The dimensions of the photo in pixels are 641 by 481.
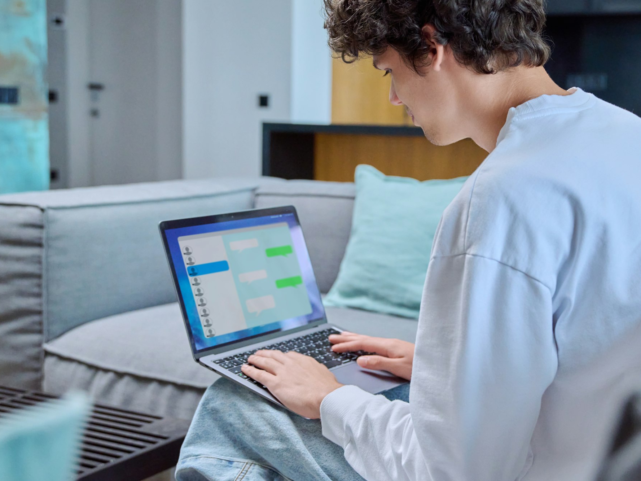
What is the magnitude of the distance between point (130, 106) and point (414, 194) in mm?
4574

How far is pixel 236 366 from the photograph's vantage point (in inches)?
42.5

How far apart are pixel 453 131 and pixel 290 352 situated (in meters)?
0.40

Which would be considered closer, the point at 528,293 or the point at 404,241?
the point at 528,293

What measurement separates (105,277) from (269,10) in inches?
130

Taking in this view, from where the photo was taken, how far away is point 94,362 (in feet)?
5.47

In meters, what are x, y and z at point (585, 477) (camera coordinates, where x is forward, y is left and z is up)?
(0.55, -0.20, -0.18)

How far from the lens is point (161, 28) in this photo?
5622 mm

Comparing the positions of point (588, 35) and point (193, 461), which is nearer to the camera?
point (193, 461)

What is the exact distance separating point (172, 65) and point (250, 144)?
3.75 feet

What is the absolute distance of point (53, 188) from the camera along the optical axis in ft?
19.1

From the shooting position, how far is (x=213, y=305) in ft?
3.93

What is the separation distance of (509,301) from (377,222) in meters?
1.25

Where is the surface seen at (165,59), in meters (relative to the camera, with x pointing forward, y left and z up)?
(5.62, 1.21, 1.41)

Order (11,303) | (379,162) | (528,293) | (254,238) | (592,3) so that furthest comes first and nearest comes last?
(592,3)
(379,162)
(11,303)
(254,238)
(528,293)

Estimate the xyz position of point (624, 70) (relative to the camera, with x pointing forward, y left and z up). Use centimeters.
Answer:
(450, -192, 107)

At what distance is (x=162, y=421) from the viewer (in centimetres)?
126

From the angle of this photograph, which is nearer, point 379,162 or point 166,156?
point 379,162

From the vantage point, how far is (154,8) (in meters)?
5.64

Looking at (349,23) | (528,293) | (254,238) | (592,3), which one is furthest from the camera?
(592,3)

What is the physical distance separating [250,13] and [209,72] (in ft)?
1.69

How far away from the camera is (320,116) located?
500 cm

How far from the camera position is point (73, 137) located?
5.95 meters
